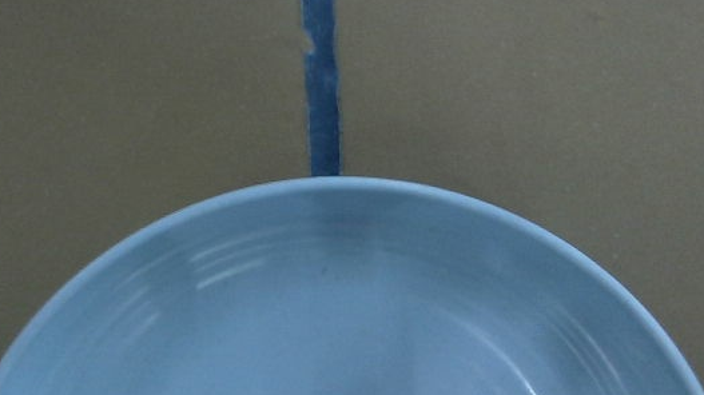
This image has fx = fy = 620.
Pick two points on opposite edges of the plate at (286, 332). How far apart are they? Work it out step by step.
Physical size ≈ 16.3 cm
Opposite edges: (12, 346), (673, 346)
Size in pixels = 673 − 12 = 661 px
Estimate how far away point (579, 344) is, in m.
0.163
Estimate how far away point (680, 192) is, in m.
0.174
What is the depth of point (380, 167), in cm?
17.6
